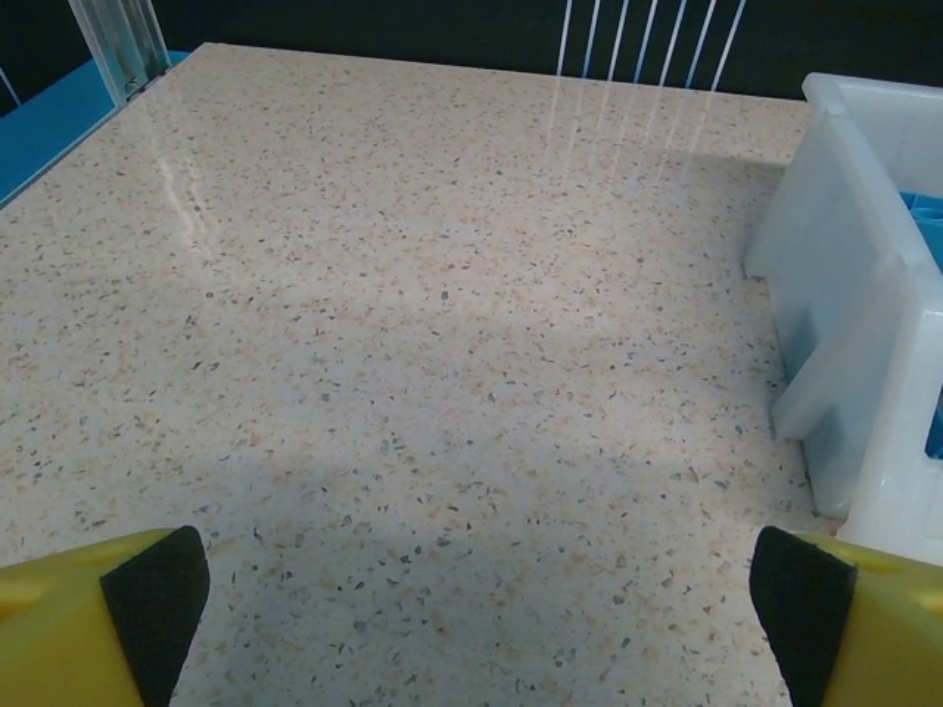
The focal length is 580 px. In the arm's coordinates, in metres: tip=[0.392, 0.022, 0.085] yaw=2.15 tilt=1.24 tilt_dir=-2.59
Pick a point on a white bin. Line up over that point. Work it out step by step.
White bin: at (840, 251)
Where the gripper would land: (461, 686)
Error right in the picture ≈ 0.120 m
Error up in the picture ≈ 0.118 m
Picture right, in the arm's axes = (cos(yaw), sin(yaw)) = (cos(2.15), sin(2.15)) = (-0.547, 0.837)
Picture up, in the arm's axes = (-sin(yaw), cos(yaw)) = (-0.837, -0.547)
Move = error right × picture right + error up × picture up = 0.120 × (-0.547, 0.837) + 0.118 × (-0.837, -0.547) = (-0.164, 0.036) m
New position = tip + move = (0.392, 0.022) + (-0.164, 0.036) = (0.228, 0.058) m
Length of the move = √((-0.164)² + 0.036²) = 0.168 m
Lined up already (within 0.02 m)? 0.168 ≥ 0.02, so no
